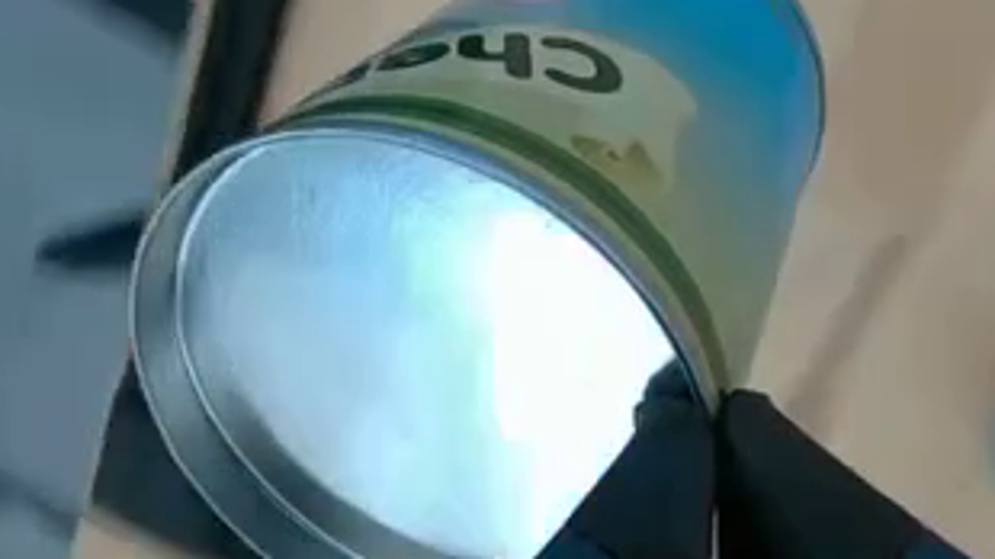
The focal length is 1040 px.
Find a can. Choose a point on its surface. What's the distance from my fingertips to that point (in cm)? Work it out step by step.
Where the fingertips would meet: pixel (702, 439), depth ≈ 11.0 cm
Can: pixel (486, 236), depth ≈ 11.5 cm
Forward = object depth - fingertip depth = 11.5 - 11.0 = 0.5 cm
Right of the fingertips ≈ -2.3 cm
Down from the fingertips ≈ -2.1 cm
Total distance = √(forward² + right² + down²) = √(0.5² + (-2.3)² + (-2.1)²) = 3.2 cm
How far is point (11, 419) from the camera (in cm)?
160.6
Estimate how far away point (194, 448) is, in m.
0.13
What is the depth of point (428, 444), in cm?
12.7
